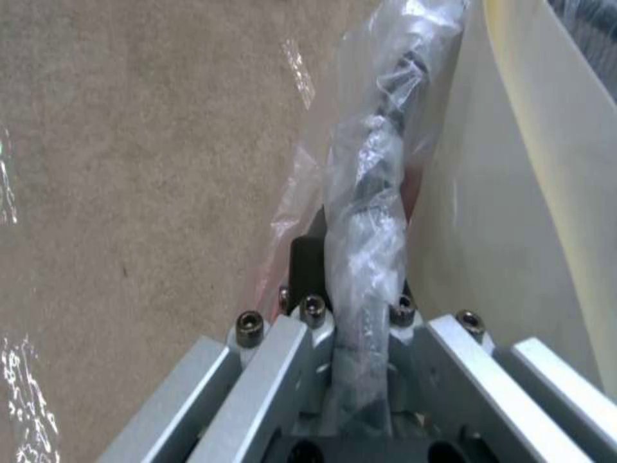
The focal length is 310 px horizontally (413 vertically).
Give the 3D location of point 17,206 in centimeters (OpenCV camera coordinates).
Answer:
(-39.5, -2.3, 41.8)

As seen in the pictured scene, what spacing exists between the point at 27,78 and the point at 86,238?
0.22m

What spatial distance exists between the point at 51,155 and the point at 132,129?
4.46 inches

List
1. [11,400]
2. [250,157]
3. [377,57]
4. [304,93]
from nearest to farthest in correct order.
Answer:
[377,57] → [11,400] → [250,157] → [304,93]

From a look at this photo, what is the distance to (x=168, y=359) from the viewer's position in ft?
1.43

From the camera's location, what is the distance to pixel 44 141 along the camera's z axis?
45.5cm

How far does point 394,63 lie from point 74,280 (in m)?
0.47

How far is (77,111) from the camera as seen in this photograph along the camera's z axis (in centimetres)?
48.7

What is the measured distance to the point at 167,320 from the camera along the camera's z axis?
0.45 meters

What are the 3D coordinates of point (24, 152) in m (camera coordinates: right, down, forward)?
(-0.406, -0.082, 0.441)

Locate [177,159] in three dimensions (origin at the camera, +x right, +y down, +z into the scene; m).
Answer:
(-0.224, -0.090, 0.530)

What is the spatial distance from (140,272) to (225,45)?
39.2 cm

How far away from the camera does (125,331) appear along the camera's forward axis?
1.400 ft

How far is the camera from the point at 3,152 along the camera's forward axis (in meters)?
0.43

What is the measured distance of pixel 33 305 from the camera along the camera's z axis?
15.50 inches

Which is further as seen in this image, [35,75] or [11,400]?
[35,75]

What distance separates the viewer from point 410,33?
0.13m

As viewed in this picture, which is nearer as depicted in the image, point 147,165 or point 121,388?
point 121,388

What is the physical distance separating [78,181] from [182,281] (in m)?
0.19

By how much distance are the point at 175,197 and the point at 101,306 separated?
0.527 feet

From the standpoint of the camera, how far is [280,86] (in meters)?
0.67

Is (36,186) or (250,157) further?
(250,157)

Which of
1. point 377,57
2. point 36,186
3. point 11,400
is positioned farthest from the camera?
point 36,186
